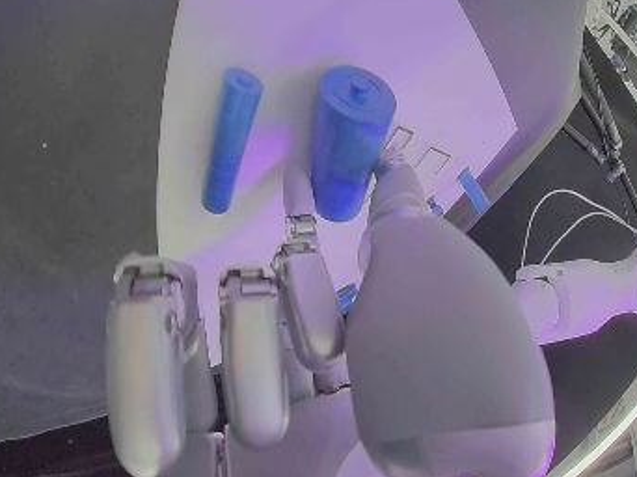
- Check the length of the slim blue pin @ (228, 138). (Unit: millimeters) Tell me briefly.
- 49 mm.
- What is the depth value of the slim blue pin @ (228, 138), in millimeters? Tell me briefly.
- Close to 79 mm.
